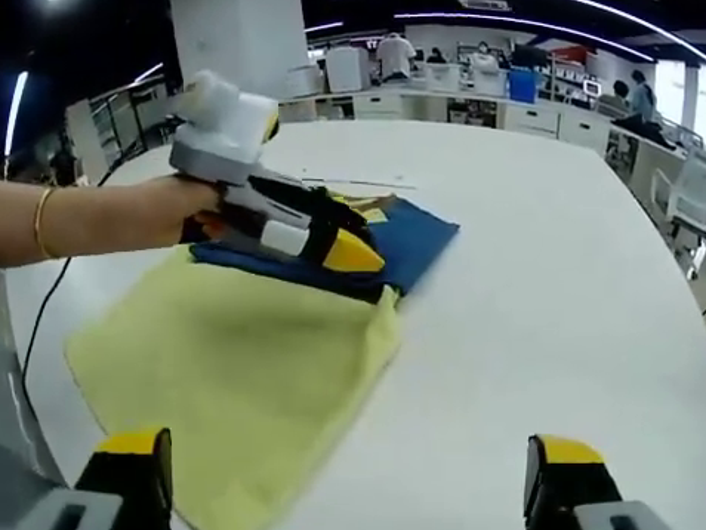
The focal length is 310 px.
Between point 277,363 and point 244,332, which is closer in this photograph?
point 277,363

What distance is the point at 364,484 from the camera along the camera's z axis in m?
0.145

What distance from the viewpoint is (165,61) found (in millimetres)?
2503

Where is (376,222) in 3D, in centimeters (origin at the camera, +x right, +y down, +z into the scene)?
(2.9, -5.2, 38.1)

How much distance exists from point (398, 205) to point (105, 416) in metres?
0.420

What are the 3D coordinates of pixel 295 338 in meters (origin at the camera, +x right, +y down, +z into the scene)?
(-0.047, 0.059, 0.245)

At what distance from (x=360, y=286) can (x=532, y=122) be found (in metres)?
2.159

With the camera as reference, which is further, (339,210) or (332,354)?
(339,210)

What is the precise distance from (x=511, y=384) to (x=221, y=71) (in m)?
3.304

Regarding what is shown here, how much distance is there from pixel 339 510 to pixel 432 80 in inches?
96.35

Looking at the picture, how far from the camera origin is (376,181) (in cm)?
51.6

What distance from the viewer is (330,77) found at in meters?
2.241

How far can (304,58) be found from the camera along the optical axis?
2.917m

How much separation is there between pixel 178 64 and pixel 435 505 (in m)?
3.856

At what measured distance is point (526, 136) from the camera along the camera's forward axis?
78.5 centimetres

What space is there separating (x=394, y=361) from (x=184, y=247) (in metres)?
0.336

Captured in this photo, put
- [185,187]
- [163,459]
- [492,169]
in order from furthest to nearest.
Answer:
[492,169]
[185,187]
[163,459]

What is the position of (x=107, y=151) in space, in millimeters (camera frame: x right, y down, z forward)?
(-4893, -2438, 4545)

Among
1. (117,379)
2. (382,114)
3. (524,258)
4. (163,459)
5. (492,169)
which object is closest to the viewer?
(163,459)

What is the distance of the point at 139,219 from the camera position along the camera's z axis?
7.10 inches

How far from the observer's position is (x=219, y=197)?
0.665ft

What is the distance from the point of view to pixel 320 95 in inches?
92.07

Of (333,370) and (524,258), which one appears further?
(524,258)
